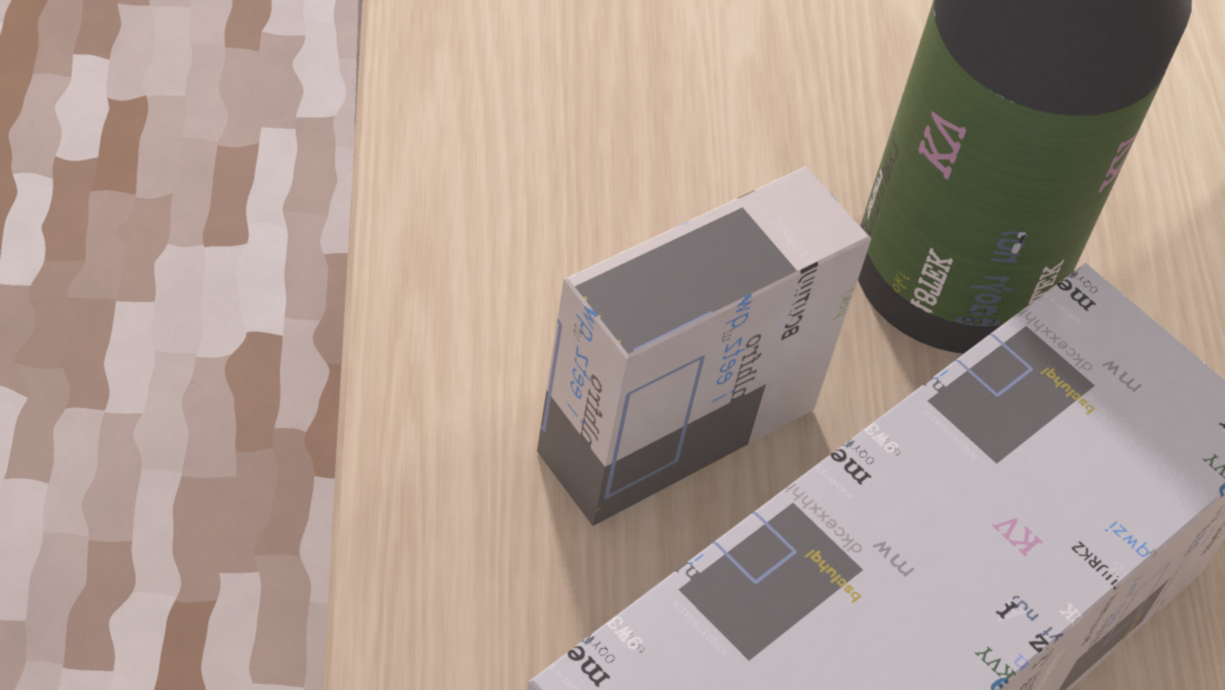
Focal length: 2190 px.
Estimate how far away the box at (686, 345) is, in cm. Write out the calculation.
Actual size ~ 10.4 cm
Opposite edges: (542, 421), (866, 251)
Size in the image = sqrt((866 - 542)**2 + (421 - 251)**2) = 366 px
Distance = focal length * actual size / size in the image = 2190 * 10.4 / 366 = 62.2 cm
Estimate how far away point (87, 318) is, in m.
1.51
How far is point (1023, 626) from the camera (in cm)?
54.0
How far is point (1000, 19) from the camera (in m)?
0.58
